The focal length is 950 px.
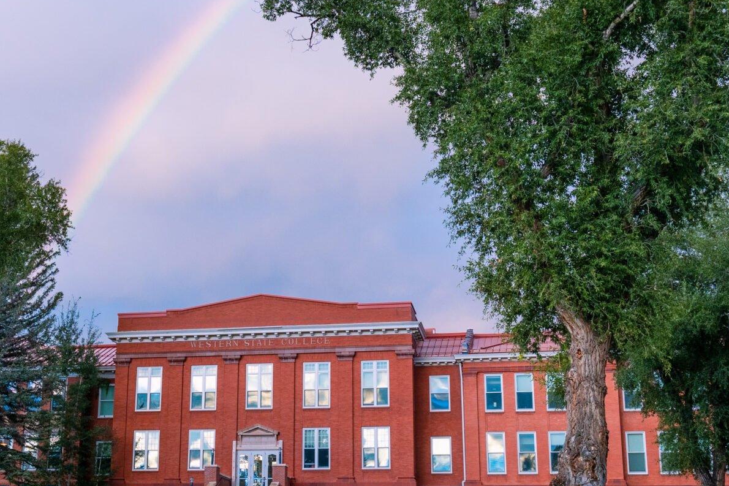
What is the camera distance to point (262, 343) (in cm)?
4767

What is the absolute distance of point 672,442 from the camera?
120 feet

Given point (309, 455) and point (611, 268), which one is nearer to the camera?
point (611, 268)

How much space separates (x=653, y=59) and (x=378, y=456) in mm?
32462

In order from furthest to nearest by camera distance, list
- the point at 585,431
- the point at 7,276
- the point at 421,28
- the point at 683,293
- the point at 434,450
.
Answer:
the point at 434,450
the point at 7,276
the point at 683,293
the point at 421,28
the point at 585,431

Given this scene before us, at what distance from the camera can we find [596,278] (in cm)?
1611

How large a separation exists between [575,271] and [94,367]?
36384 millimetres

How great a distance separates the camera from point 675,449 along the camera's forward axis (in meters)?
36.6

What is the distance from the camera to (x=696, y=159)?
17.1m

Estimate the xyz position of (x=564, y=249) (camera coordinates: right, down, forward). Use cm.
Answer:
(327, 12, 1638)

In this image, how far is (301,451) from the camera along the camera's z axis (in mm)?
46389

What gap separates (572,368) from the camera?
56.0 ft

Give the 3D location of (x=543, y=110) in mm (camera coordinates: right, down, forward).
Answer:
(2993, -2248, 16836)

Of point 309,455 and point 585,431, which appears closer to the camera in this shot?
point 585,431

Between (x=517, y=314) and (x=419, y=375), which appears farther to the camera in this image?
(x=419, y=375)

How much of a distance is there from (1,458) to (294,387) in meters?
14.4

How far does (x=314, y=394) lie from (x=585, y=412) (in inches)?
1238

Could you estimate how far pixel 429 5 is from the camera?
18412mm

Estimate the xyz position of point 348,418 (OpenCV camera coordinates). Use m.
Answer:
(-0.82, 8.49, 46.27)

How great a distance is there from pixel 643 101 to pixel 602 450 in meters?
5.76

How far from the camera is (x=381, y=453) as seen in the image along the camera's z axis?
151 ft

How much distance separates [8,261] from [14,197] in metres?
2.11

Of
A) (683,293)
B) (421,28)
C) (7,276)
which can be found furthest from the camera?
(7,276)
